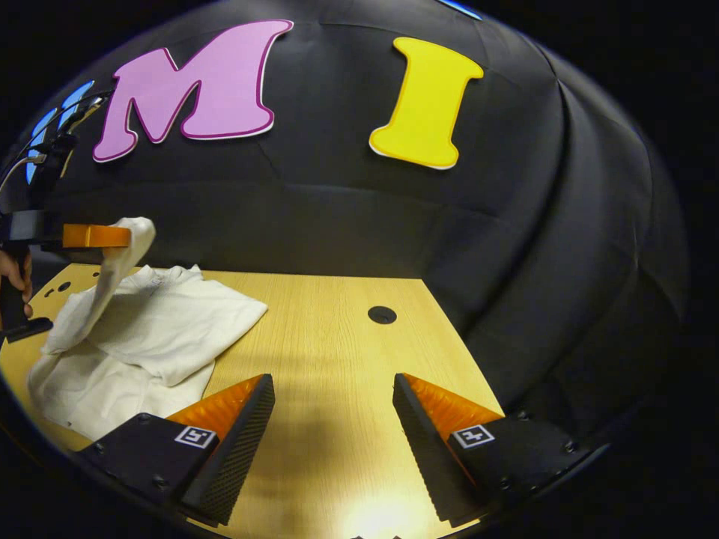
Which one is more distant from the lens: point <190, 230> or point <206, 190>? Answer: Point <190, 230>
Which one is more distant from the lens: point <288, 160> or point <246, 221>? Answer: Point <246, 221>
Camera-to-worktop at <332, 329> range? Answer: Roughly 39.5 cm
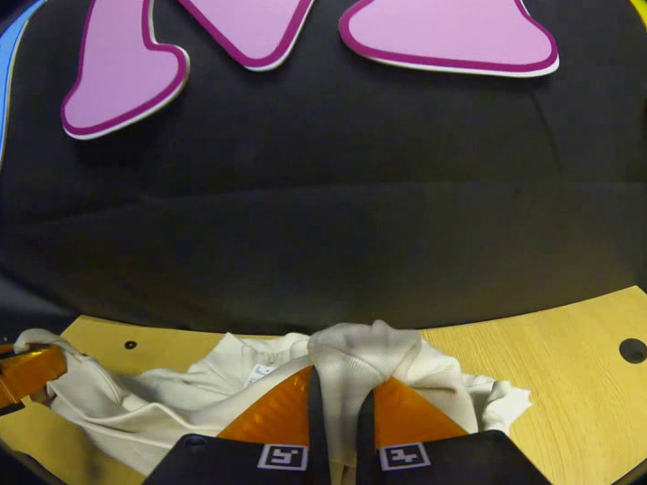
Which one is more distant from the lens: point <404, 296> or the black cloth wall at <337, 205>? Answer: Point <404, 296>
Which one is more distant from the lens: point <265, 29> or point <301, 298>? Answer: Point <301, 298>
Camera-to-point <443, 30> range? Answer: Roughly 11.8 cm
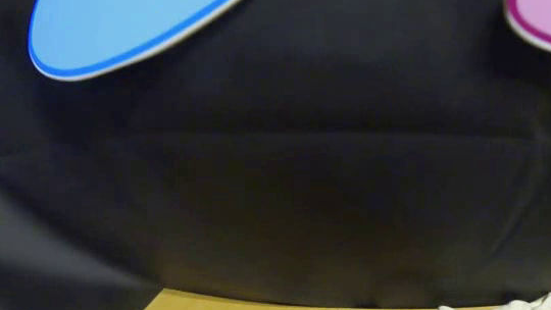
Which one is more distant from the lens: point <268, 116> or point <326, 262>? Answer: Point <326, 262>
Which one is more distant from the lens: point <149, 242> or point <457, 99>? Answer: Point <149, 242>
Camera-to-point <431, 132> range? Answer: Roughly 18.5 cm
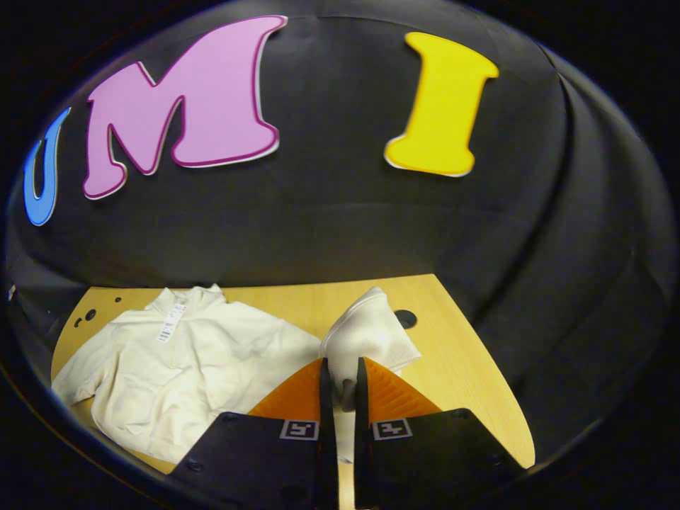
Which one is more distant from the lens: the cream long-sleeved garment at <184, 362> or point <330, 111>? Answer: The cream long-sleeved garment at <184, 362>
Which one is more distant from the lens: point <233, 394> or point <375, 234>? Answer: Point <375, 234>
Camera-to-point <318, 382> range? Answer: Roughly 10.5 cm
